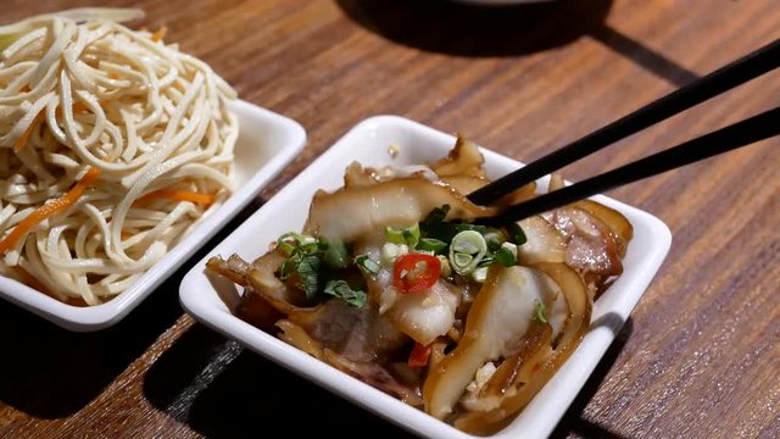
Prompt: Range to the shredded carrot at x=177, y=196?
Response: That's 40 cm.

